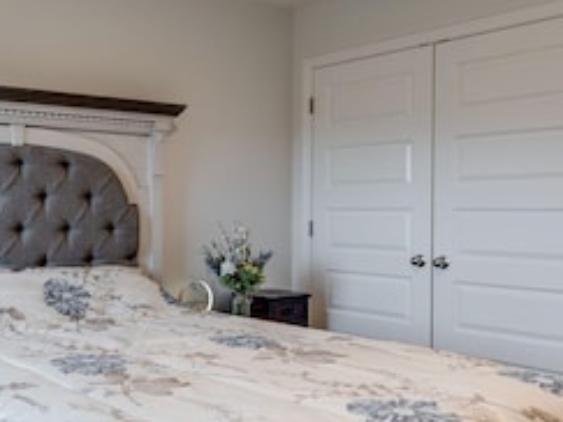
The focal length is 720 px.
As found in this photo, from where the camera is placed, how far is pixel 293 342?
251 cm

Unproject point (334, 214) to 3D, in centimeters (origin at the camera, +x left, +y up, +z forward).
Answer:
(-27, -3, 429)

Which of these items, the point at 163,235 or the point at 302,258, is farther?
the point at 302,258

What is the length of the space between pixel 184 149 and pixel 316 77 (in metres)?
0.98

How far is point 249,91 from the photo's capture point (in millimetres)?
4217

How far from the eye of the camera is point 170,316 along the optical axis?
2.93m

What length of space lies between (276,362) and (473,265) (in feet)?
6.14

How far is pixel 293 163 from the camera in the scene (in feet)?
14.6

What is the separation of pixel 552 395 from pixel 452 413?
1.31 ft

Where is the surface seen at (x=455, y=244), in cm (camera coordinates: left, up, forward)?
(-82, -18, 383)

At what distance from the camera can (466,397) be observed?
1.81 metres

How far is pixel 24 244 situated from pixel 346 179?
1.95 m

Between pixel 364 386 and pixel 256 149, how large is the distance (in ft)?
8.24

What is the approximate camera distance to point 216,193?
4000 mm

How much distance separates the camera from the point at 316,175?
4.37 m

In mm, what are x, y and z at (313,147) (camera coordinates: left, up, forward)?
(-156, 366, 4385)

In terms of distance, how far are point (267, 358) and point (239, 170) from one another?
6.72 feet

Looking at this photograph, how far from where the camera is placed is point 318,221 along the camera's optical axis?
4.36 meters

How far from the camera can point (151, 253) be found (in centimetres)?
356

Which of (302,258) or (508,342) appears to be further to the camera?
(302,258)
